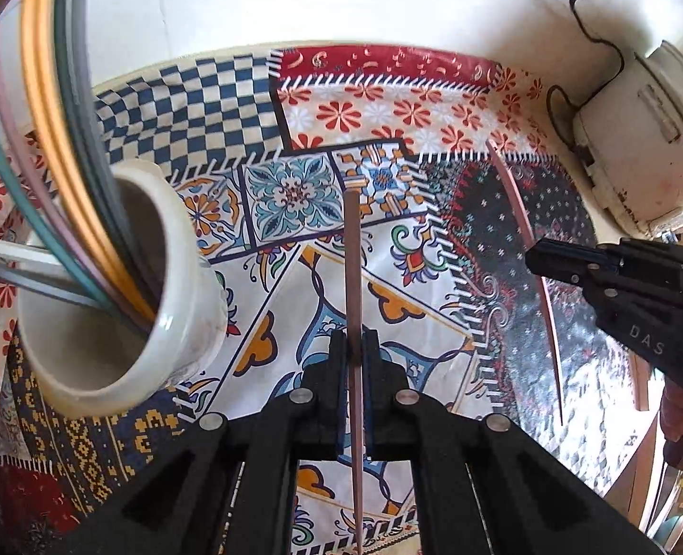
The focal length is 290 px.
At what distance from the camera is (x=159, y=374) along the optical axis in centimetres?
7.3

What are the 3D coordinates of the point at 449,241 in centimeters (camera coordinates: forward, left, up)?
(21.2, -8.2, 2.7)

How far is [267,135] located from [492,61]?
0.882 ft

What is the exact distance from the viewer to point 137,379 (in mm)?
68

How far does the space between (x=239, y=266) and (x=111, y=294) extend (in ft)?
0.285

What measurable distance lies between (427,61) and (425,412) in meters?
0.295

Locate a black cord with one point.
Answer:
[623,59]

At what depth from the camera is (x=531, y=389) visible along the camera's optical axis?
0.194 metres

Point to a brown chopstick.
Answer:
(353, 264)

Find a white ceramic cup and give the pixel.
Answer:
[183,308]

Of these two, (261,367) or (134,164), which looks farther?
(261,367)

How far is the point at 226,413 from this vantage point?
0.151 metres

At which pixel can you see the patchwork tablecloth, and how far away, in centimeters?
(307,188), 20.0 centimeters

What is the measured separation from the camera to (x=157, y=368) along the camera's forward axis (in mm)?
72

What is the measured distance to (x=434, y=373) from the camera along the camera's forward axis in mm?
183

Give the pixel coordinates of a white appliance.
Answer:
(641, 140)

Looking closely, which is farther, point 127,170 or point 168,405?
point 168,405

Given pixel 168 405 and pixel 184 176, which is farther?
pixel 184 176

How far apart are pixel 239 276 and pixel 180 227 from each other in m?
0.093

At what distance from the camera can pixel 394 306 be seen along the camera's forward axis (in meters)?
0.189

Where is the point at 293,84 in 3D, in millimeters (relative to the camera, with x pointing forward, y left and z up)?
(220, 45, 173)

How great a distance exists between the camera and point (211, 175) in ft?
0.613
